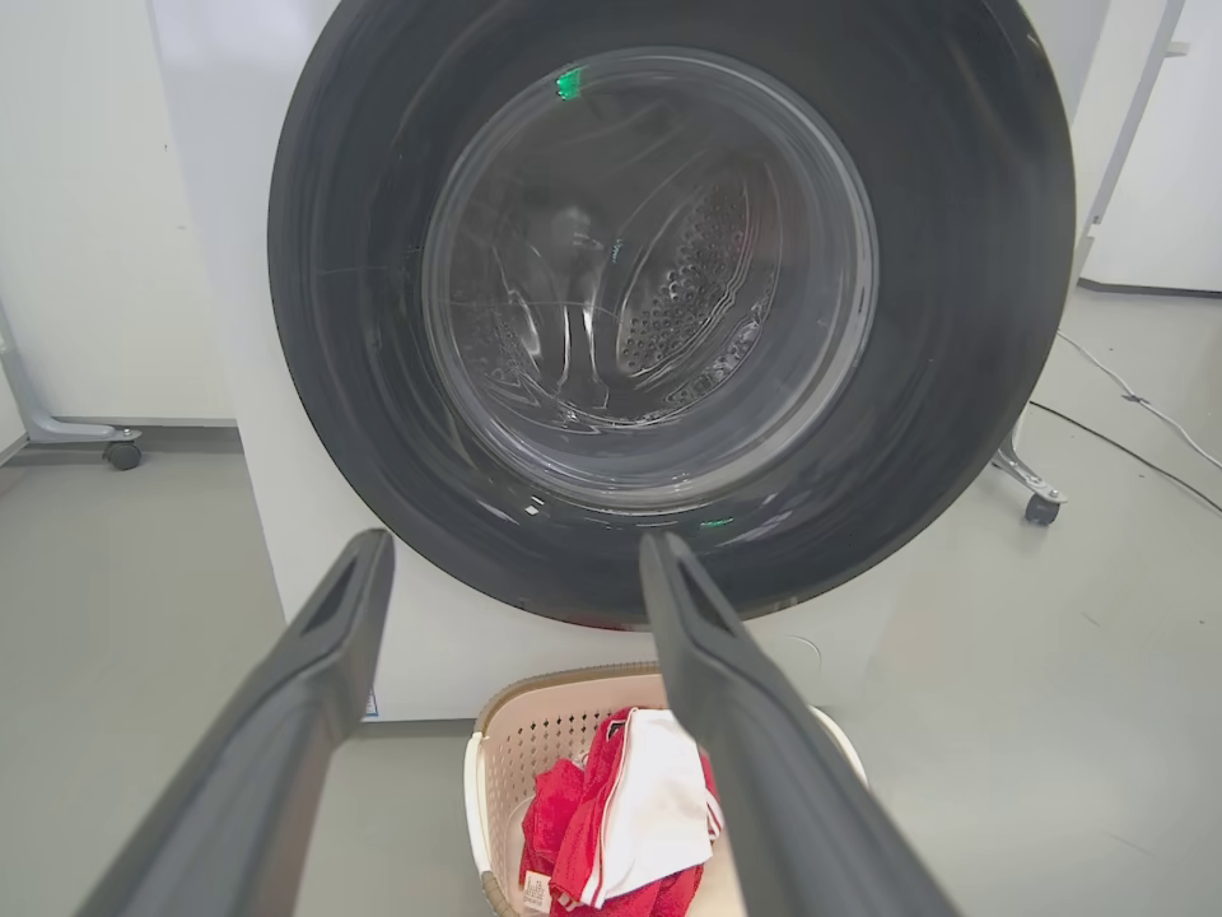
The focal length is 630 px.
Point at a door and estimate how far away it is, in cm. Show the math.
Location: (964, 320)
Edge pixels: (275, 314), (1060, 314)
Span in the image = 1060 − 275 = 785 px
Real span ≈ 45.6 cm
Distance from the camera = focal length × real span / span in the image = 630 × 45.6 / 785 = 36.6 cm
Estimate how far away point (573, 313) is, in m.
0.467
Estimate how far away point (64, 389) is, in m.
1.022
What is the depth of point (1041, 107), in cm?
29.3
